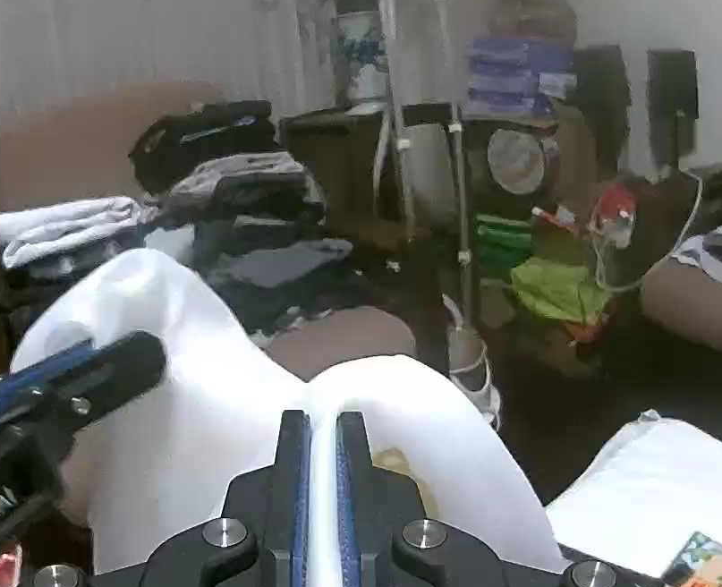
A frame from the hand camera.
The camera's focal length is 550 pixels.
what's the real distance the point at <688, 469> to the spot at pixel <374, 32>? roughly 114.0 cm
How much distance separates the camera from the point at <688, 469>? Depth: 59.4 cm.
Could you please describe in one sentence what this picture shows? A black gripper with blue-lined jaws holds a piece of white fabric in a cluttered room with piles of clothes, boxes and other household items.
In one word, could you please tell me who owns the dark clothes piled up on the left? Unknown
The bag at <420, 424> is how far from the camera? Roughly 14.6 cm.
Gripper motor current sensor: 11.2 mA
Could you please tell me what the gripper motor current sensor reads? 11.2 mA
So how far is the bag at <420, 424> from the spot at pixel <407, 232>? Around 91.3 cm.
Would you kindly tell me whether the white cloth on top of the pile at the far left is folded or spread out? Folded.
